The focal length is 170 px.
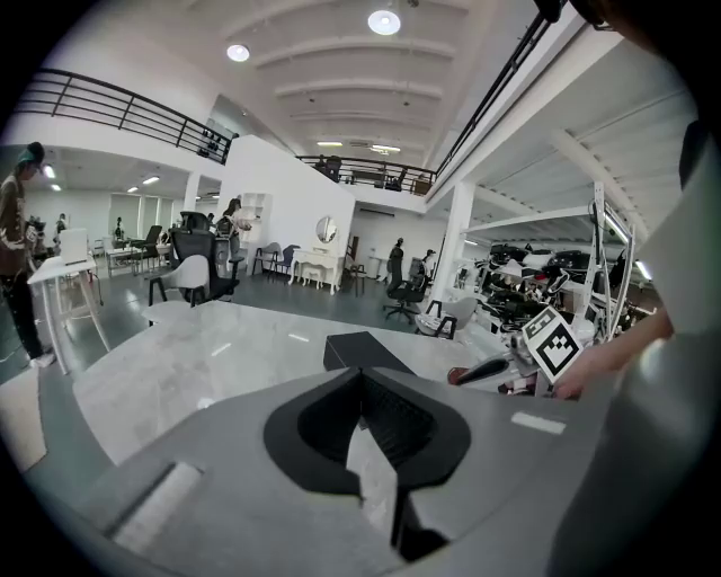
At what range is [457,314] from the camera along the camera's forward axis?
153.8 centimetres

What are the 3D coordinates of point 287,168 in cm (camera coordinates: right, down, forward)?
(-171.7, -278.9, 343.7)

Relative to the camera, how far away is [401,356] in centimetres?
55.8

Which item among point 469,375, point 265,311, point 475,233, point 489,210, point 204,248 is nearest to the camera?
point 469,375

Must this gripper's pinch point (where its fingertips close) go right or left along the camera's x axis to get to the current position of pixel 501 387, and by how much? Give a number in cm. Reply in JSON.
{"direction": "right", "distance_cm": 19.3}

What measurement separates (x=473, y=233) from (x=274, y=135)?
7936mm

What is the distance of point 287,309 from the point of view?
2452mm

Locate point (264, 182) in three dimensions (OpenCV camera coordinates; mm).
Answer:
(-2366, -2555, 3526)

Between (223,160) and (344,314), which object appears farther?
(223,160)

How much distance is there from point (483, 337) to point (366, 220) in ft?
14.18

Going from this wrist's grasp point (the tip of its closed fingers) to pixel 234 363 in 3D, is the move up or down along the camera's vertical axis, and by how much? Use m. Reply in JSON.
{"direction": "down", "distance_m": 0.150}

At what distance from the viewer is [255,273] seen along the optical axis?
3.75 meters

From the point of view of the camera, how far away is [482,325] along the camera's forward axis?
2.33 meters

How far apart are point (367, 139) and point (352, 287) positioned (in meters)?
6.93

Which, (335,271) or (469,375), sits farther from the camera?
(335,271)

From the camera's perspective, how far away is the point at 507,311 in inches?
43.98

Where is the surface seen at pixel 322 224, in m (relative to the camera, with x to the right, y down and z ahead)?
(-0.825, -1.347, 3.654)

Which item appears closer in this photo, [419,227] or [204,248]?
[204,248]

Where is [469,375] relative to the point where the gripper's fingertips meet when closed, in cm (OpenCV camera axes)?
(18.3, 10.6, 13.6)

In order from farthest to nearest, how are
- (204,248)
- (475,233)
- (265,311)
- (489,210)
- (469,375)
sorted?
(489,210)
(475,233)
(204,248)
(265,311)
(469,375)

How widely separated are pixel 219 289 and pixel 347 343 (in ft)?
5.42

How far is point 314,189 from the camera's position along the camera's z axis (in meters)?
3.52

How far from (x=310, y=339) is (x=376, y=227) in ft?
16.06

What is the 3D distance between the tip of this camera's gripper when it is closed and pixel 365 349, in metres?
0.32

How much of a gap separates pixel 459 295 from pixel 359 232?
3.56m

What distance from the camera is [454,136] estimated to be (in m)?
3.87

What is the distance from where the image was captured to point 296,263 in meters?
3.62
